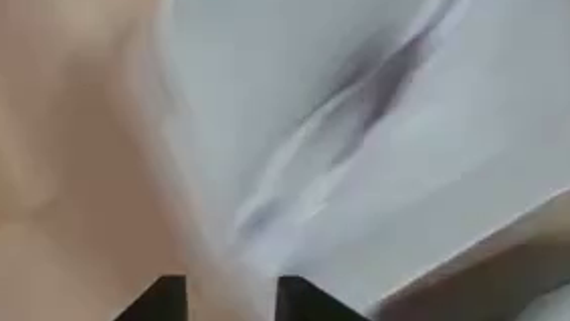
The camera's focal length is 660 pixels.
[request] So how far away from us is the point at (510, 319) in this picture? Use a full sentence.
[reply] Looking through the camera, the point at (510, 319) is about 344 mm away.
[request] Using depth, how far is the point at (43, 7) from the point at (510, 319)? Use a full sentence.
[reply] The straight-line distance between the point at (43, 7) and the point at (510, 319) is 265 mm.
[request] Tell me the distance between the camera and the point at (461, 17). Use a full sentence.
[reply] The point at (461, 17) sits 275 mm from the camera.
